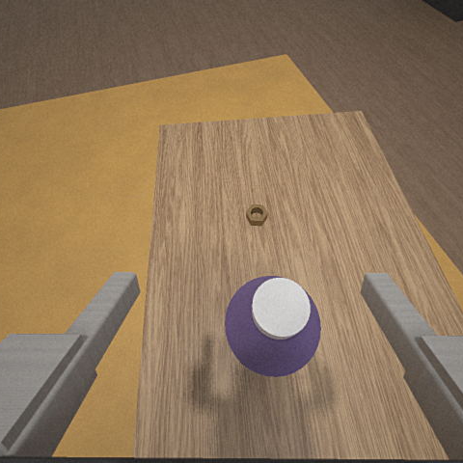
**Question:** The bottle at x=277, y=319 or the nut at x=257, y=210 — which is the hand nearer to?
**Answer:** The bottle

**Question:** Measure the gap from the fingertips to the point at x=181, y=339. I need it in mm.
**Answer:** 211 millimeters

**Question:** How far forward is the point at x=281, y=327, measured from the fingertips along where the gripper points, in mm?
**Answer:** 10 millimeters

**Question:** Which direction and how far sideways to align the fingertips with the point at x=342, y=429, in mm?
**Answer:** 87 millimeters right

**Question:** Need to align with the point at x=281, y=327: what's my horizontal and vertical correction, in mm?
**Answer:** 16 millimeters right, 36 millimeters down

